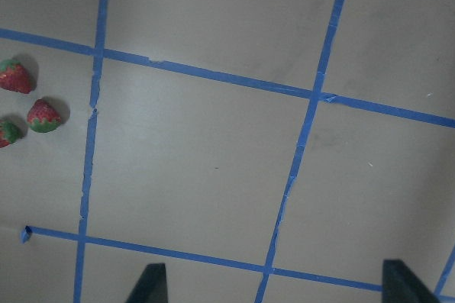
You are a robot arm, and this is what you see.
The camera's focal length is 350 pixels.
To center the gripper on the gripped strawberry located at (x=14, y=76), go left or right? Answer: left
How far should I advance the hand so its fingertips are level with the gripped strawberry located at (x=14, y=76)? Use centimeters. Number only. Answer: 21.3
